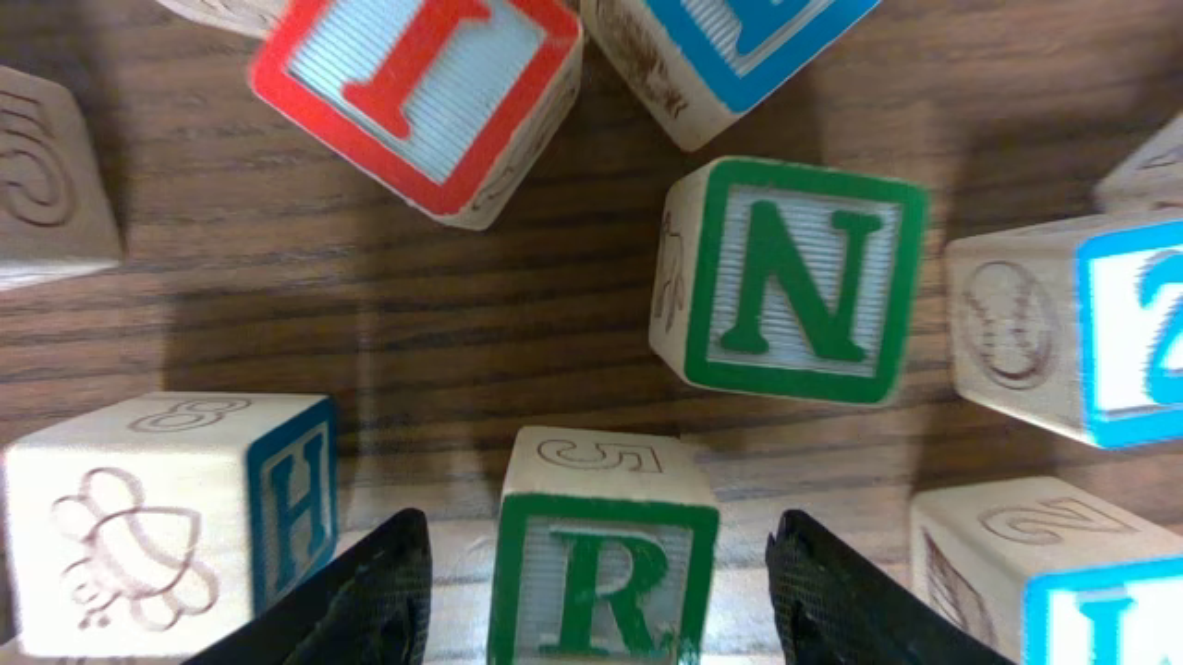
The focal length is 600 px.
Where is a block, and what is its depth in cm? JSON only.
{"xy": [610, 510], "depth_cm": 7.9}
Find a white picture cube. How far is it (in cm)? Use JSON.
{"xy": [1045, 569], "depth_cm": 8.7}
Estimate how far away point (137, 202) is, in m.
0.101
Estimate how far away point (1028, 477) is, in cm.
11.5
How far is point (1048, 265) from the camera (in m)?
0.084
